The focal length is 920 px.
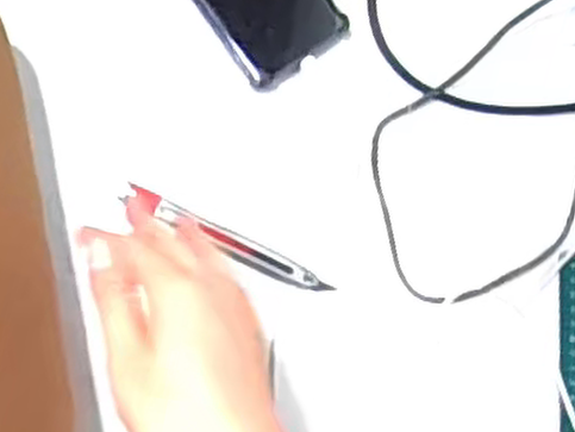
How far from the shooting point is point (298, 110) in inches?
24.41

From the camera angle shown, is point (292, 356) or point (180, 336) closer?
point (180, 336)

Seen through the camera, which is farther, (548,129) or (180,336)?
(548,129)

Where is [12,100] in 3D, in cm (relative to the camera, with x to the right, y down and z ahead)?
(-15.3, -6.5, 50.7)

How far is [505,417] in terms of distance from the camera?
0.640m

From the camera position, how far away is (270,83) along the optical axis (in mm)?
606

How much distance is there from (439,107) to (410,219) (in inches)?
3.06

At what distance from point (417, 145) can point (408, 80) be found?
1.77 inches

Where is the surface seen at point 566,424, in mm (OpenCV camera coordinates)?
(191, 143, 644)

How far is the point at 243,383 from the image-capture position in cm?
39.8

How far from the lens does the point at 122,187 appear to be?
0.595 metres

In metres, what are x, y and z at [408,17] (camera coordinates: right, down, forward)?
(0.083, -0.136, 0.643)

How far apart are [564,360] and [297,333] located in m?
0.192

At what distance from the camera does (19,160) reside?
19.40 inches

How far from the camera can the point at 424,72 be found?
632mm

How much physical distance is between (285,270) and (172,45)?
166mm

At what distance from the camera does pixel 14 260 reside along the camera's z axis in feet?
1.489

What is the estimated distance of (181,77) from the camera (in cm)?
60.9

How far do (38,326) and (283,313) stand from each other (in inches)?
7.34

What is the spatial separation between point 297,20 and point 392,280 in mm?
182
